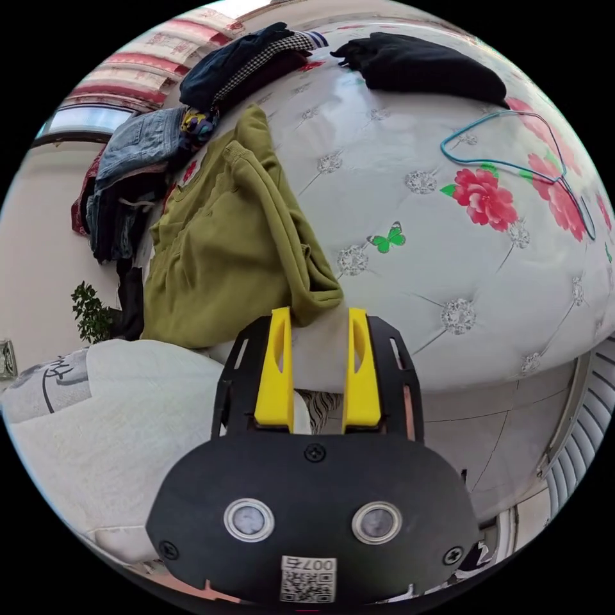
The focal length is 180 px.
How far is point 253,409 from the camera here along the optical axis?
6.2 centimetres

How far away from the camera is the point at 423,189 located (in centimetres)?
13.7

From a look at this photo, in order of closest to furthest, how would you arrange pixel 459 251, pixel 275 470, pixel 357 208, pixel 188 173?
1. pixel 275 470
2. pixel 459 251
3. pixel 357 208
4. pixel 188 173

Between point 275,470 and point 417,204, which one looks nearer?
point 275,470

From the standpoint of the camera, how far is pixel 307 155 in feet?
0.630

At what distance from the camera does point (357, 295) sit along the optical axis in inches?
6.87

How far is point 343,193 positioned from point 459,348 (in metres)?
0.202

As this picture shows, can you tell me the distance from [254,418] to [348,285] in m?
0.150

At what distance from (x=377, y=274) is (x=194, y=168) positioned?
1.964 feet

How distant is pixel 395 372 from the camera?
0.072 m

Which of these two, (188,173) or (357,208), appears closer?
(357,208)

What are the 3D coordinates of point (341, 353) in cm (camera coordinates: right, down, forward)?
(3.6, 4.3, 18.8)

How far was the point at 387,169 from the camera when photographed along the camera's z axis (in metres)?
0.151

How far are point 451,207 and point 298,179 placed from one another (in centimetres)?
18.8

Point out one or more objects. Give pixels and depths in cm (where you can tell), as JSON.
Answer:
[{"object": "tufted white bed", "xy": [409, 268], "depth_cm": 15.0}, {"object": "blue hanger", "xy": [513, 161]}]

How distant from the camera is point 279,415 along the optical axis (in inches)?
2.38

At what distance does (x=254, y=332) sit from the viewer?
97 millimetres

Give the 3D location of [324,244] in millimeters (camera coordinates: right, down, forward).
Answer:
(18, -76, 190)
